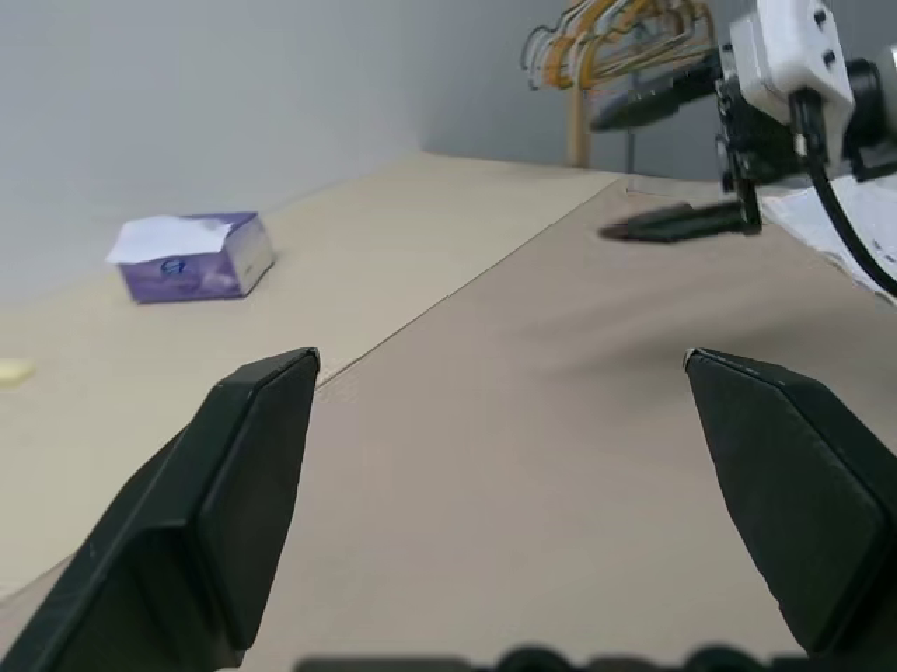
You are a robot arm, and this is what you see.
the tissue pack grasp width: 8.0 cm
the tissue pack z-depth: 49.4 cm
